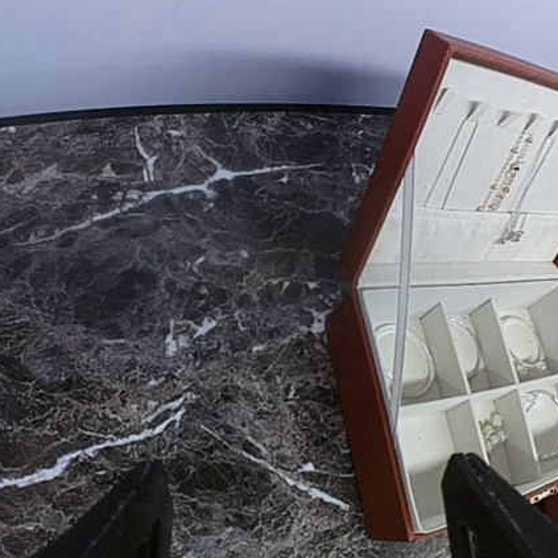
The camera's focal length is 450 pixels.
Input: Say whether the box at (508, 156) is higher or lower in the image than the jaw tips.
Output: higher
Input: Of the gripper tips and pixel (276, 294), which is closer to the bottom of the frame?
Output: the gripper tips
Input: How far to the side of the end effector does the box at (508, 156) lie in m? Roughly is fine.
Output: right 0.14 m
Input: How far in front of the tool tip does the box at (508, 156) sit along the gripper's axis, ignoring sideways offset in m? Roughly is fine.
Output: 0.22 m
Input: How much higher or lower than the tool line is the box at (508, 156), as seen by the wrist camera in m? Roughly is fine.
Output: up 0.03 m
